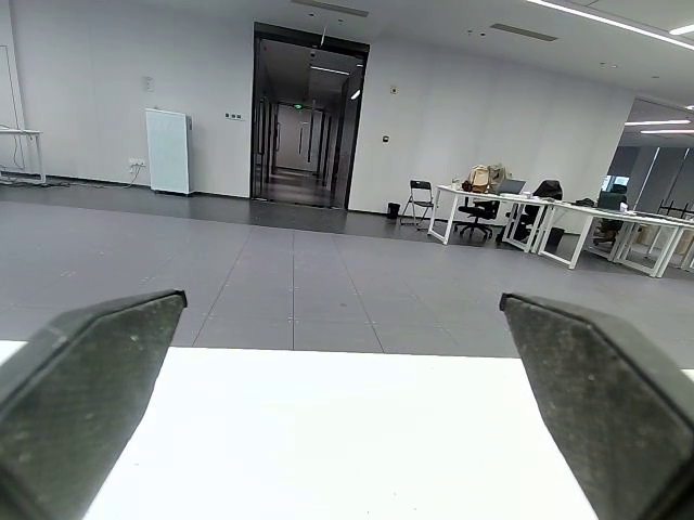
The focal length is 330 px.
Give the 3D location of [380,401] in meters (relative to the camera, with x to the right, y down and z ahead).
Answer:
(0.038, 0.133, 0.356)

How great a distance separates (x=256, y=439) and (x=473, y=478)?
0.191 m

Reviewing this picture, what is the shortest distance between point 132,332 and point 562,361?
95 mm

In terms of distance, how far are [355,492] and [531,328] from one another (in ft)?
0.776

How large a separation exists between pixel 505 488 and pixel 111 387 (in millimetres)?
320

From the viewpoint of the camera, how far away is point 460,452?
0.308 m

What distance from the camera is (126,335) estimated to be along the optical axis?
0.236ft

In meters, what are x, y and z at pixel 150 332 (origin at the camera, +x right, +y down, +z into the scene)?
(-0.048, 0.013, 0.081)

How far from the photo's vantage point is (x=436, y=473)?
28.3 centimetres

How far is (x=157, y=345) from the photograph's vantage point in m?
0.084

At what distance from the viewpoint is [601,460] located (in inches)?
2.44

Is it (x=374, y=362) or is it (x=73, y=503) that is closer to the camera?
(x=73, y=503)

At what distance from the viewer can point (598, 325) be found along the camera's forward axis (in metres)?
0.064

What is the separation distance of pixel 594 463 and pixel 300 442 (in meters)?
0.270

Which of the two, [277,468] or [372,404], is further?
[372,404]

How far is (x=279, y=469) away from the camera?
266 millimetres

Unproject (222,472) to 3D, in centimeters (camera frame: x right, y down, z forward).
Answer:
(-9.6, 15.2, 25.8)

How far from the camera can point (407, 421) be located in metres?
0.335

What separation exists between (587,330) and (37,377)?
0.097 metres

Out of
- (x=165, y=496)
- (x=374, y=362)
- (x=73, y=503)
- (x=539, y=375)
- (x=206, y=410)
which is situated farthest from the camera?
(x=374, y=362)

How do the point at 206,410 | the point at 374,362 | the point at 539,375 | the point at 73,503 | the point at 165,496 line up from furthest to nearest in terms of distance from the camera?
1. the point at 374,362
2. the point at 206,410
3. the point at 165,496
4. the point at 539,375
5. the point at 73,503

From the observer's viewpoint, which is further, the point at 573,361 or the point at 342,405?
the point at 342,405

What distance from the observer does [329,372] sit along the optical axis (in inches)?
15.37
